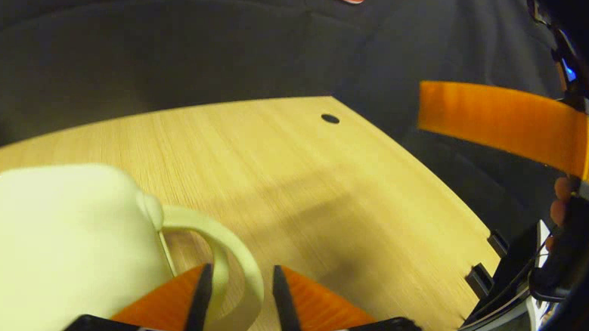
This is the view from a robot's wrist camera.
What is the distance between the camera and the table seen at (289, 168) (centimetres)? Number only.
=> 50.1
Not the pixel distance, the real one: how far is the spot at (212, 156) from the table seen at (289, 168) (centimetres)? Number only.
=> 16.1
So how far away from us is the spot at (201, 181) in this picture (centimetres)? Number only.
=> 41.3
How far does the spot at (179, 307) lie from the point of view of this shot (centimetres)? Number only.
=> 8.3
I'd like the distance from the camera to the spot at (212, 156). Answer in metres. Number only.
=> 0.471
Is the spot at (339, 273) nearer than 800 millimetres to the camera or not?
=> Yep.
